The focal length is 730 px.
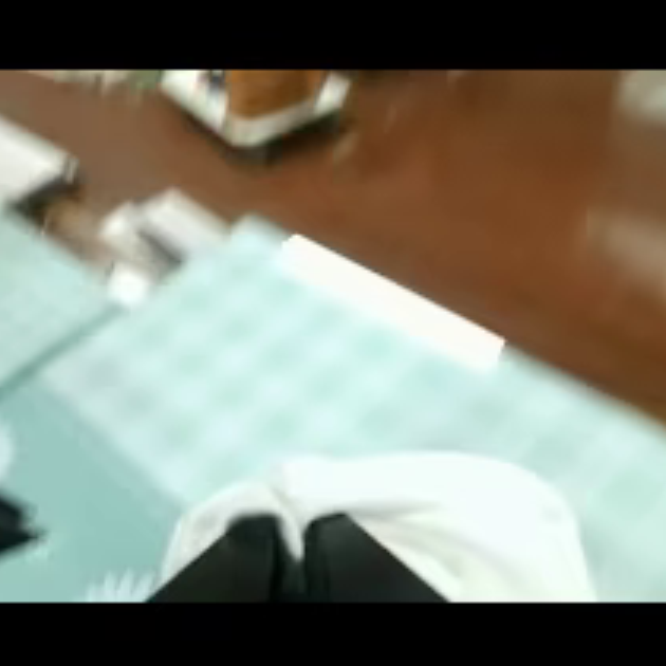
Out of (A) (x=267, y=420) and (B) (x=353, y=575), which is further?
(A) (x=267, y=420)

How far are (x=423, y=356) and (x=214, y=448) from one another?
0.231 m

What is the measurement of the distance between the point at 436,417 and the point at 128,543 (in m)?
0.313

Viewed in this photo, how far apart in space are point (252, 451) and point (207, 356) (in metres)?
0.140

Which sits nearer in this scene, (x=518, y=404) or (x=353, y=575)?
(x=353, y=575)

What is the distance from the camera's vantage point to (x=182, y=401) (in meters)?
0.758

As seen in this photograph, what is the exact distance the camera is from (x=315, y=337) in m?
0.783

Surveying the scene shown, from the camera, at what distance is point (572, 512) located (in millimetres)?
613

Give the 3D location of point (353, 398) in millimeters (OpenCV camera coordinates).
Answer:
(21, 65, 726)

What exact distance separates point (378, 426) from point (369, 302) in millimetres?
158

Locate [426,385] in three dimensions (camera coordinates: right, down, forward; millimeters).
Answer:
(92, 52, 722)

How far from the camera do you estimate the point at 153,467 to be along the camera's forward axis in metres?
0.708

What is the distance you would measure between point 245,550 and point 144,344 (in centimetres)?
70.0

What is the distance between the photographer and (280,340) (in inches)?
31.05

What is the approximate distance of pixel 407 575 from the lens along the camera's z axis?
14.1 cm

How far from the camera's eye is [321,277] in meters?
0.833

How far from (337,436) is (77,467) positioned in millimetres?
269

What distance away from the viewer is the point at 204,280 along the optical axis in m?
0.871

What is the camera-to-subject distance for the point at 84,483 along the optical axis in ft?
2.324

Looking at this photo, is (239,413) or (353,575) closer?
(353,575)

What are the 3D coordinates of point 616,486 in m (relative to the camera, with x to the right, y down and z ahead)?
(0.240, 0.131, 0.626)
